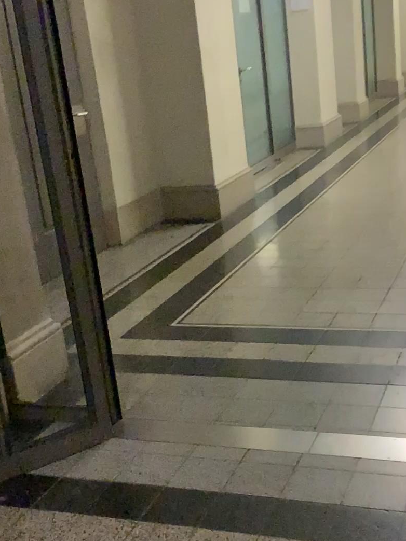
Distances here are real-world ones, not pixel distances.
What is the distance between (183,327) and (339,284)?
0.94 meters

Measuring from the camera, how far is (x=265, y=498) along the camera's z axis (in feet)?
8.65

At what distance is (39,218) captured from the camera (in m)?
3.61

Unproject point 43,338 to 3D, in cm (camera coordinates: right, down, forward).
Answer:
(-70, 30, 366)

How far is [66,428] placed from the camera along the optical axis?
128 inches

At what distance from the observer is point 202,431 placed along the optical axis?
315cm

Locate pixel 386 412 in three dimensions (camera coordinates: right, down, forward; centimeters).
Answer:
(69, 54, 310)

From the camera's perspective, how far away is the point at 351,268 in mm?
4794

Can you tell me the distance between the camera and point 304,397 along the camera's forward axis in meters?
3.32

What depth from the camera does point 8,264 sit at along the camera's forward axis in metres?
3.54

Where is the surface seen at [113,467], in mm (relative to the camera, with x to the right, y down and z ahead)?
(-318, 700, 2952)

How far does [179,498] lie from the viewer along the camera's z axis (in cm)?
270

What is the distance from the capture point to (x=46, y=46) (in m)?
2.80
